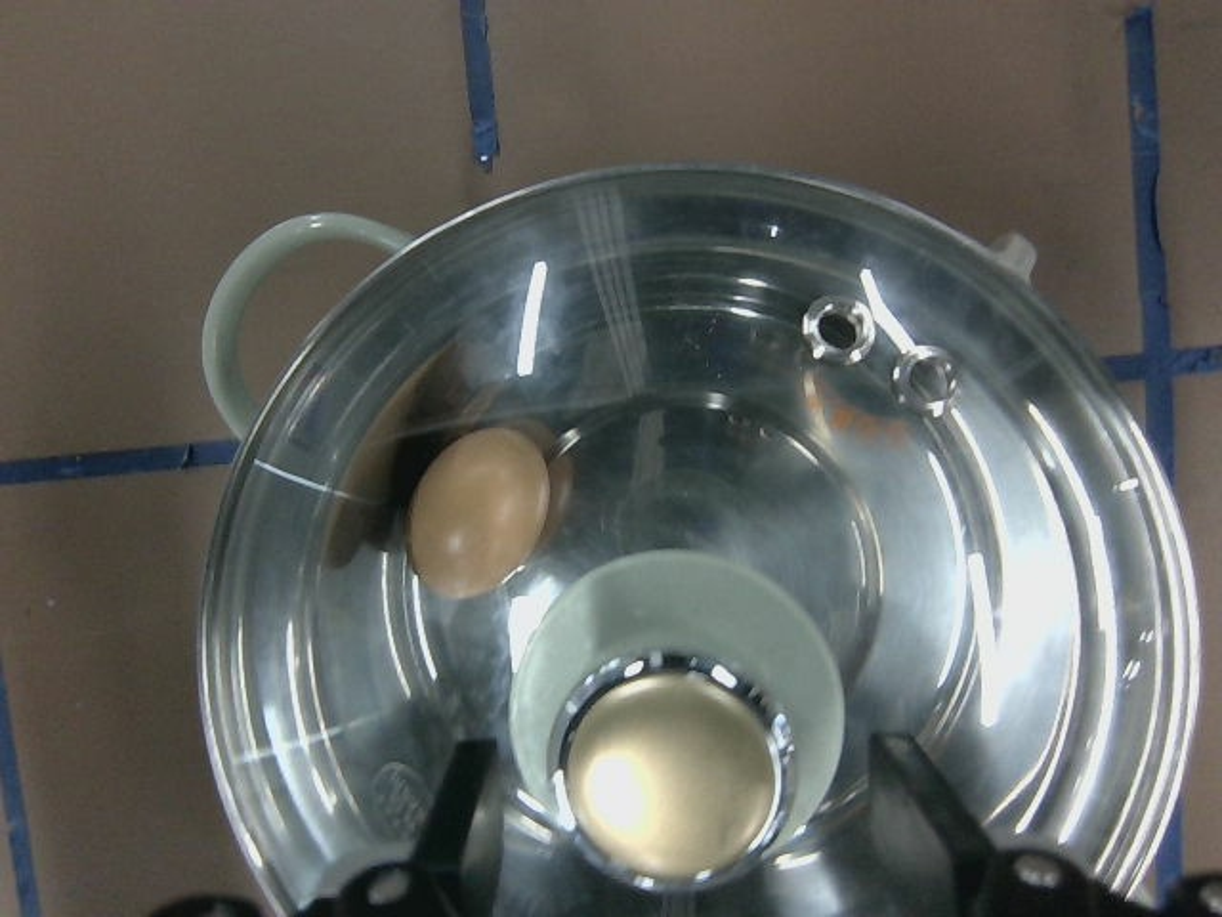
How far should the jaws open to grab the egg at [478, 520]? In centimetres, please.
4 cm.
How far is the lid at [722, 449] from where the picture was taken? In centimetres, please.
30 cm.
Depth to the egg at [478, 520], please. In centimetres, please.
28 cm.
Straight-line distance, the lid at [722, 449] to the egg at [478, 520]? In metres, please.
0.09 m.
